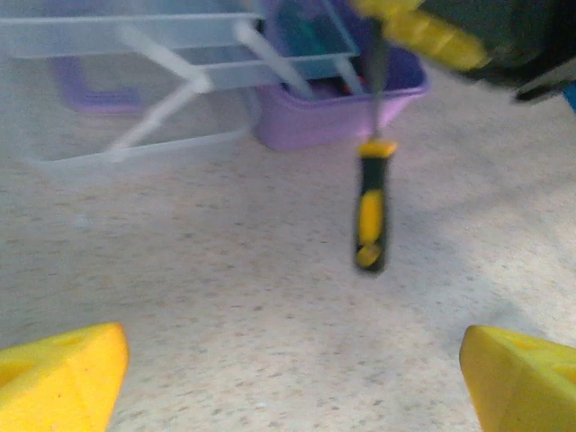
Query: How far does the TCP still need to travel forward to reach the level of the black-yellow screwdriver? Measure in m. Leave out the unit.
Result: 0.063
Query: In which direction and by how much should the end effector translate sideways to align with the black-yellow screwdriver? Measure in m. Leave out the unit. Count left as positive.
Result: -0.034
